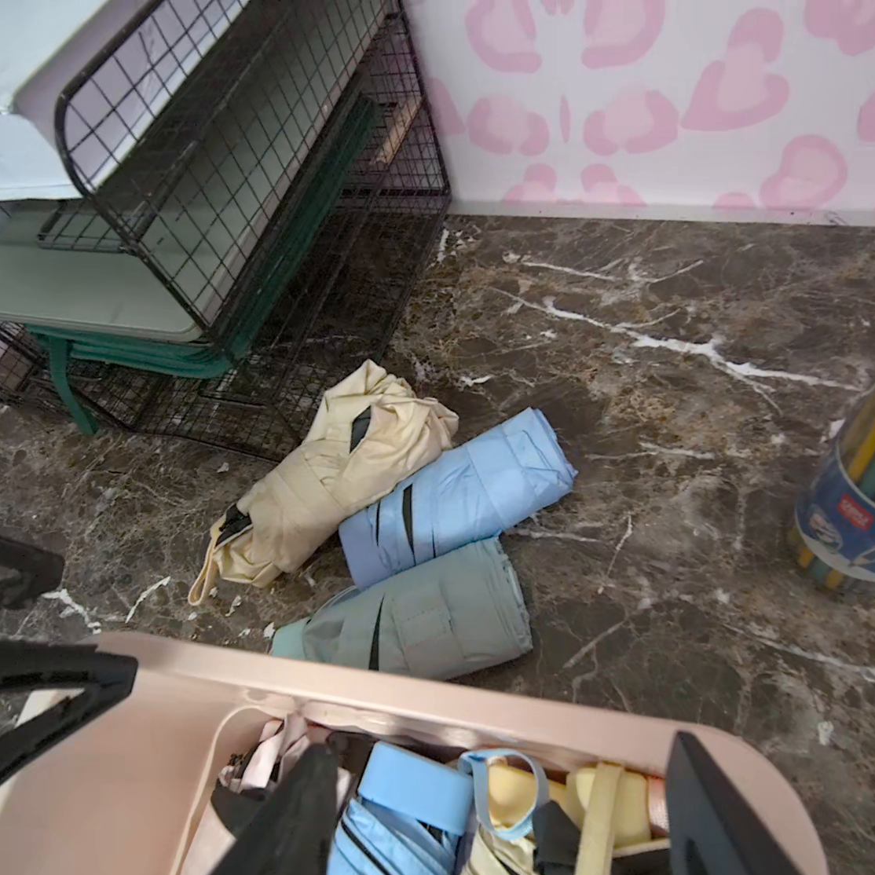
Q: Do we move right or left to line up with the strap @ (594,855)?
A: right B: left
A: A
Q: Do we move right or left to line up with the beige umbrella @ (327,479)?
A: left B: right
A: A
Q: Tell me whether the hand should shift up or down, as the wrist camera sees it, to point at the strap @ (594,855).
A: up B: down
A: B
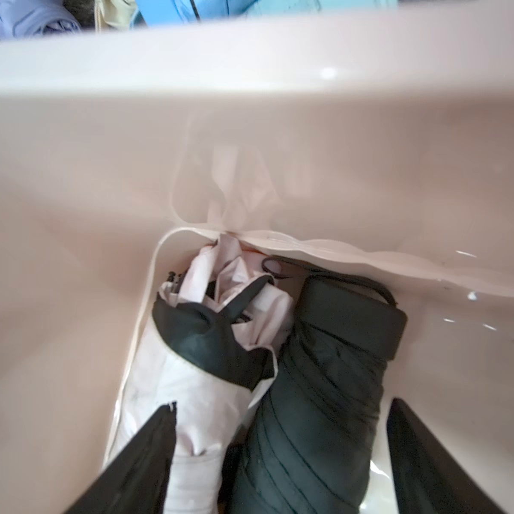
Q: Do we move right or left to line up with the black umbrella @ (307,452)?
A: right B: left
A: A
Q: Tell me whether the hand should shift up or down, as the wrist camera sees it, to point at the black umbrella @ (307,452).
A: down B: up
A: A
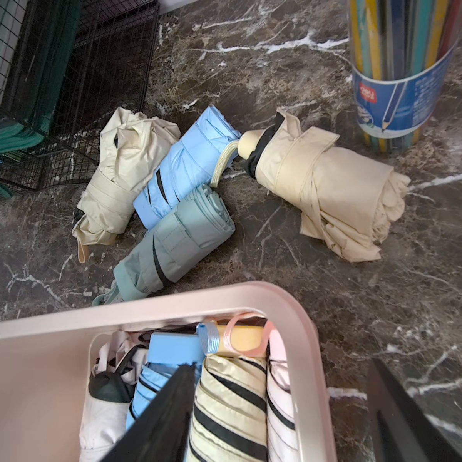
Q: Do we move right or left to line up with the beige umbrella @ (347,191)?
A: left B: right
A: B
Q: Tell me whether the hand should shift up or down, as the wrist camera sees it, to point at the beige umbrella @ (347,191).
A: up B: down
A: A
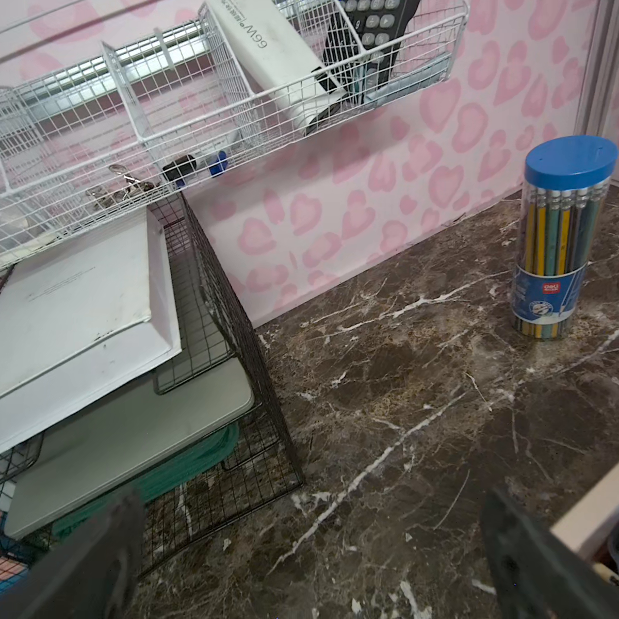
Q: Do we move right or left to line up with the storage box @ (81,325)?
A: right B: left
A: B
